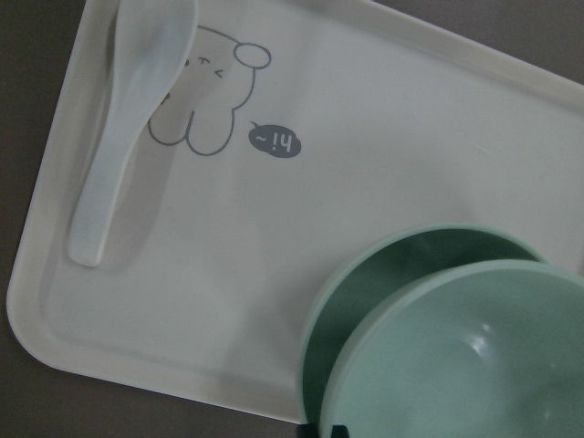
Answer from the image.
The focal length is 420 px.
Could you estimate how far point [167, 321] is from the camera? Round it.
=> about 9 inches
From the camera, how far is point [512, 346]? Round it.
=> about 8 inches
Which has the larger distance to the camera, point [142, 46] or point [537, 28]?
=> point [537, 28]
distance camera point [509, 182]
Round it.
=> about 10 inches
Tell me the distance from the viewpoint to point [389, 115]. Round it.
=> about 9 inches
Point [511, 78] is how far from point [512, 346]? Round it.
=> about 6 inches
